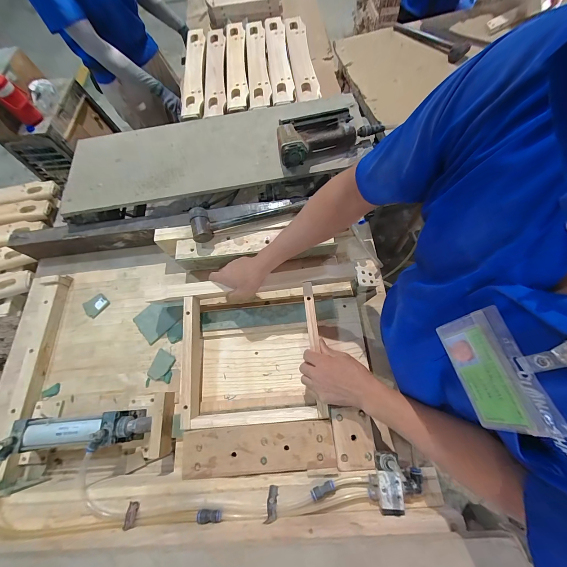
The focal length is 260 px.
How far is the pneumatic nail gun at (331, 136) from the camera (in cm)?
68.0
